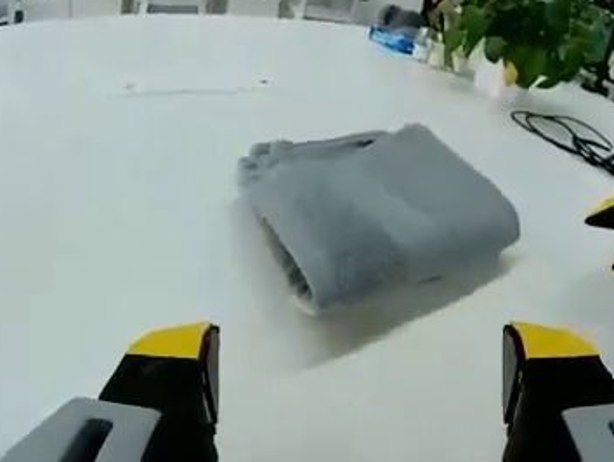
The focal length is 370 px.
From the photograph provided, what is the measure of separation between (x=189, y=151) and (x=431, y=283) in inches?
9.72

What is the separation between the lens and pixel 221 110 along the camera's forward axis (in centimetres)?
41.9

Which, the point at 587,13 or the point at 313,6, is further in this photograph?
the point at 313,6

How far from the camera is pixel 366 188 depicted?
258 millimetres

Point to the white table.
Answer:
(26, 174)

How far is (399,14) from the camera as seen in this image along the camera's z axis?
84.9cm

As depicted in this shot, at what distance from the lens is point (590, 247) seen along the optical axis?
0.305 meters

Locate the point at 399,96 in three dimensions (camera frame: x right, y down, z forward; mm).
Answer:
(151, -221, 563)

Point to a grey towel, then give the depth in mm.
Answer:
[373, 212], 234 mm

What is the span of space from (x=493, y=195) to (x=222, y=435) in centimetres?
25.4

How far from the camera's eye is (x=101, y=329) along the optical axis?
0.185 m

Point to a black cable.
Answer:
(573, 132)

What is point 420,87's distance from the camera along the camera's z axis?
62.9 centimetres

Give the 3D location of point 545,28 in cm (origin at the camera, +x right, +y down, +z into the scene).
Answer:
(45.4, -38.0, 51.8)

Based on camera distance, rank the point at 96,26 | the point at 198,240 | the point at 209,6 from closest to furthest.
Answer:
the point at 198,240 → the point at 96,26 → the point at 209,6

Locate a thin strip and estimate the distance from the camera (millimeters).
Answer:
(191, 89), 456 millimeters

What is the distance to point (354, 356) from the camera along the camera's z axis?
20.1 centimetres

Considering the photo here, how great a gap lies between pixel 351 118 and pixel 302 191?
25.1 cm

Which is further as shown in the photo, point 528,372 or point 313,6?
point 313,6

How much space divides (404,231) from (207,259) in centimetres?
13.1

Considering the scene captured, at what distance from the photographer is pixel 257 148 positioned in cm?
32.1

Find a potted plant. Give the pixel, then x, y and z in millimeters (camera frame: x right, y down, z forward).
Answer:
(521, 26), at (416, -394, 550)
